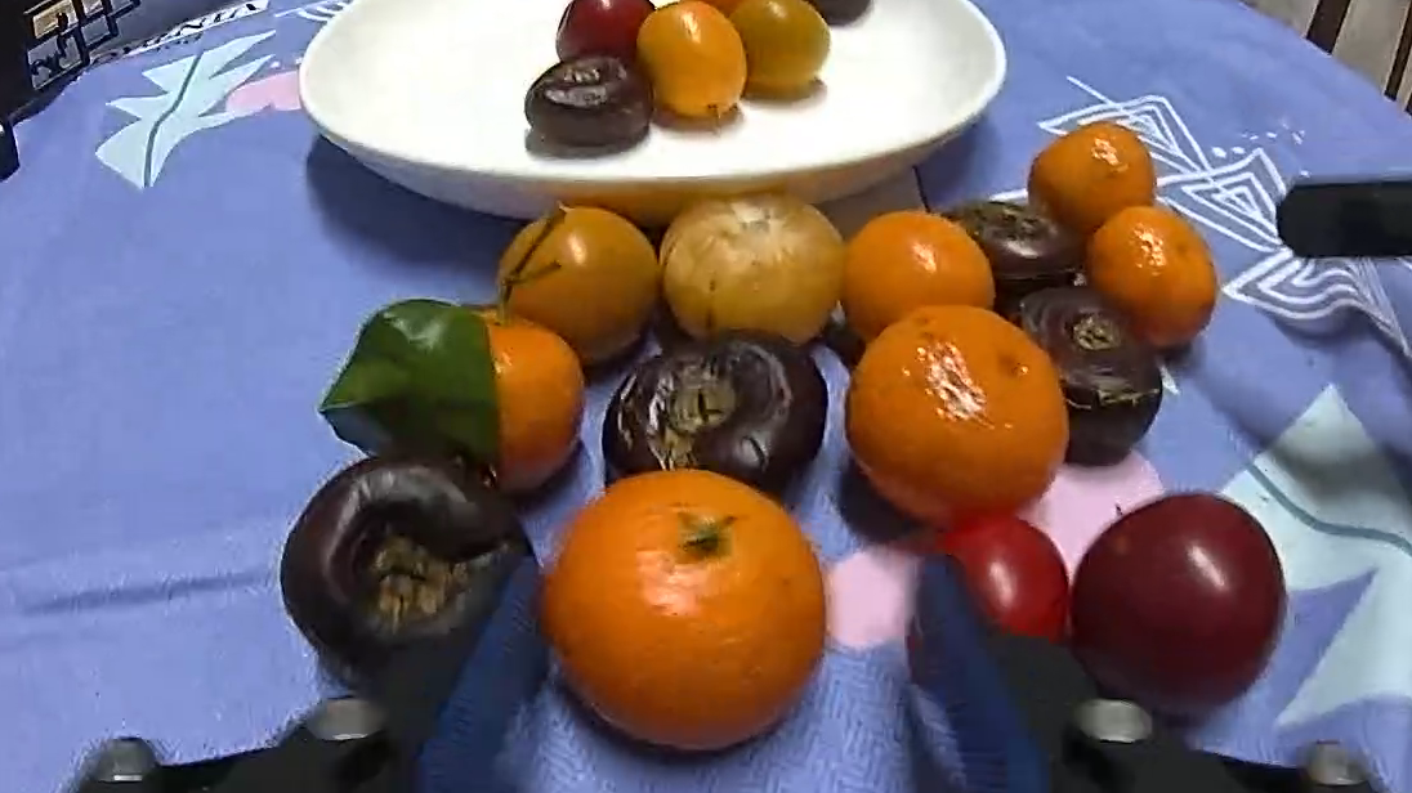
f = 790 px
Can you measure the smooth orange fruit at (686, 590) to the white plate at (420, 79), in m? 0.249m.
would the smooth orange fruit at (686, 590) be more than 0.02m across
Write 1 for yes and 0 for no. 1
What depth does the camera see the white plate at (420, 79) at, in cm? 27.7cm.
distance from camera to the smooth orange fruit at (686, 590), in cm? 11.0cm.
